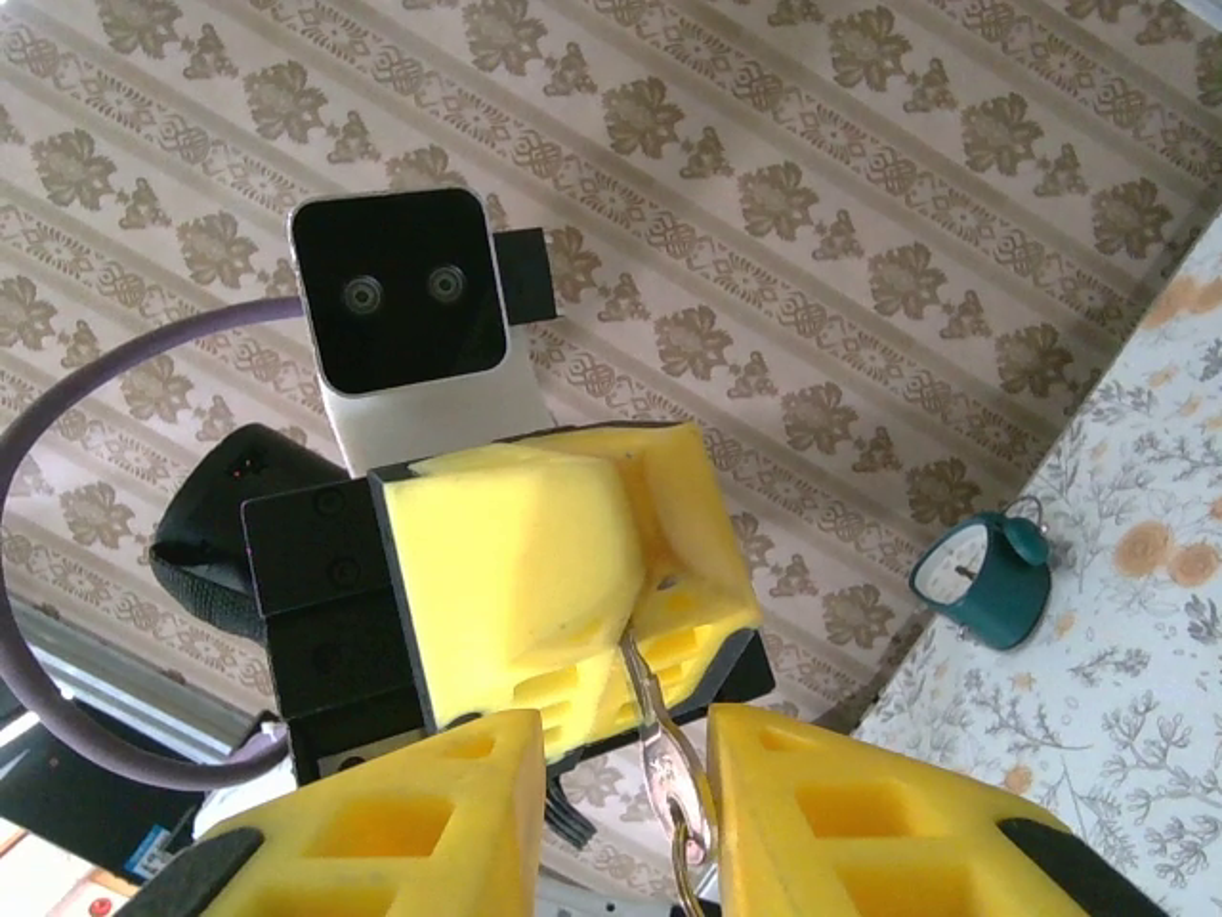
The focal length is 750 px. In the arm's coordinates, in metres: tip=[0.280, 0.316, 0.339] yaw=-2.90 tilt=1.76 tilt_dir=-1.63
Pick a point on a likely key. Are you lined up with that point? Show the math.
Likely key: at (640, 690)
Spot straight below the gripper: (626, 742)
Error right in the image ≈ 0.007 m
Error up in the image ≈ -0.001 m
Image right, in the arm's axes = (cos(yaw), sin(yaw)) = (cos(-2.90), sin(-2.90)) = (-0.971, -0.239)
Image up, in the arm's axes = (-sin(yaw), cos(yaw)) = (0.239, -0.971)
Move = error right × image right + error up × image up = 0.007 × (-0.971, -0.239) + (-0.001) × (0.239, -0.971) = (-0.007, -0.001) m
New position = tip + move = (0.280, 0.316) + (-0.007, -0.001) = (0.273, 0.315) m
Distance to move = √((-0.007)² + (-0.001)²) = 0.007 m
Lined up (within 0.02 m)? 0.007 < 0.02, so yes
